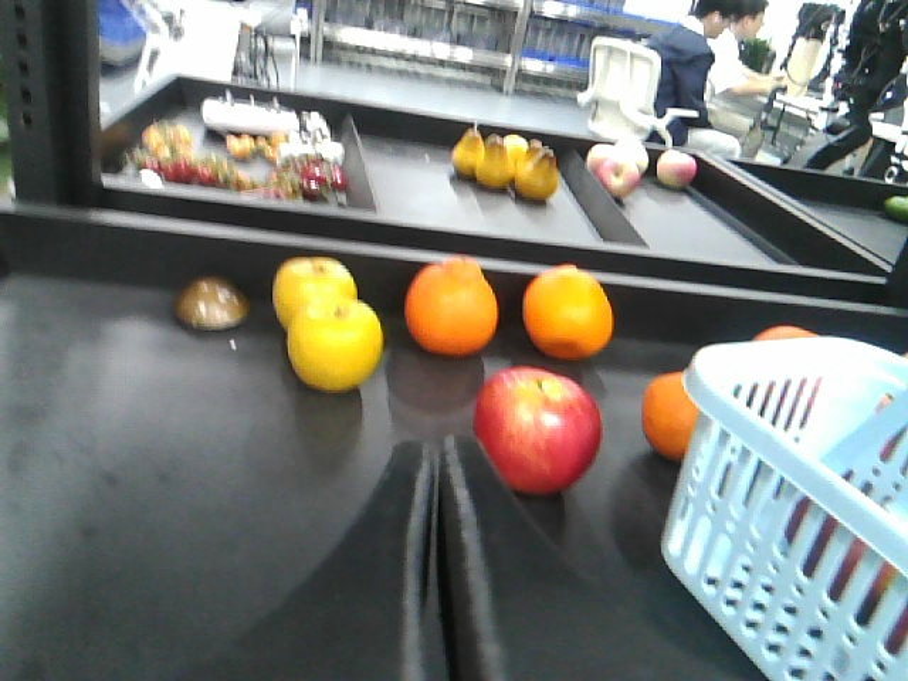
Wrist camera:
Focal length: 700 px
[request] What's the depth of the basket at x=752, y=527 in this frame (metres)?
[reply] 0.447 metres
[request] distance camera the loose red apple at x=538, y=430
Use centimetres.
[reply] 55.4 centimetres
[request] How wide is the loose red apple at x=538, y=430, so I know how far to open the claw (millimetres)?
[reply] 104 millimetres
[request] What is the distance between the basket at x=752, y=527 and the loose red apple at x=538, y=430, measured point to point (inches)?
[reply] 6.5 inches
